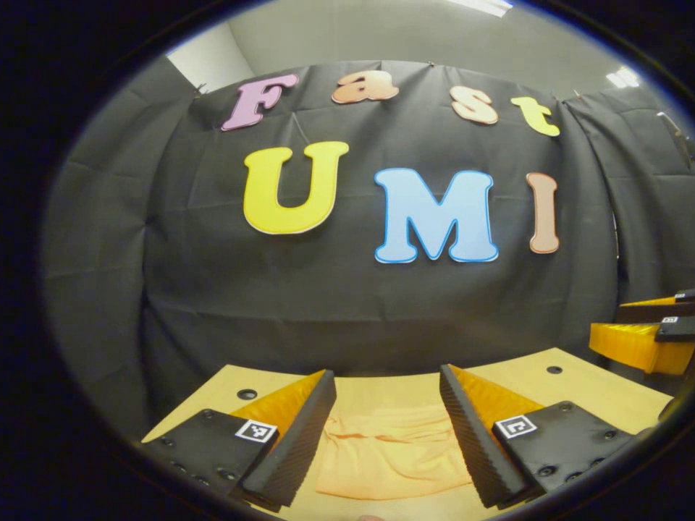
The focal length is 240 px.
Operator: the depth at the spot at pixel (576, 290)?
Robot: 0.542 m
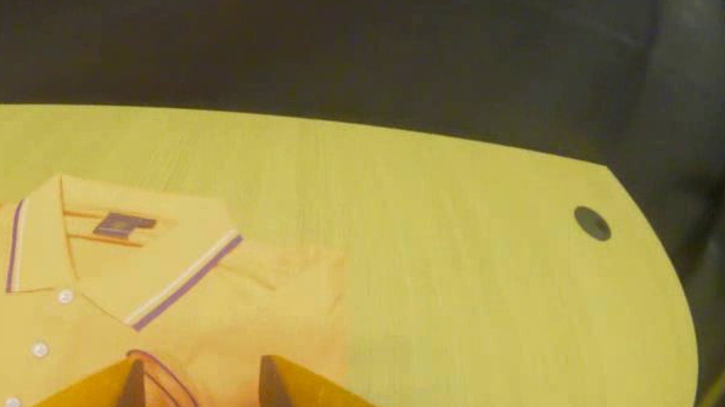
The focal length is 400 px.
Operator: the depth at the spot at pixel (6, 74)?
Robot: 0.313 m
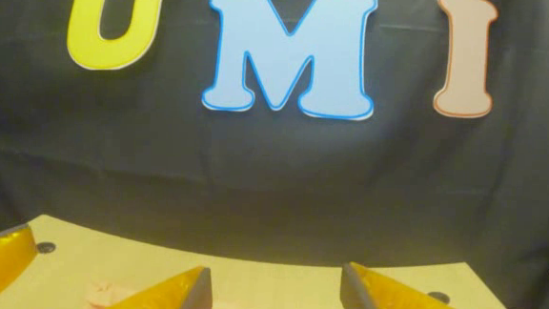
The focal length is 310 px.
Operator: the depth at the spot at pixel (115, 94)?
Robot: 0.593 m
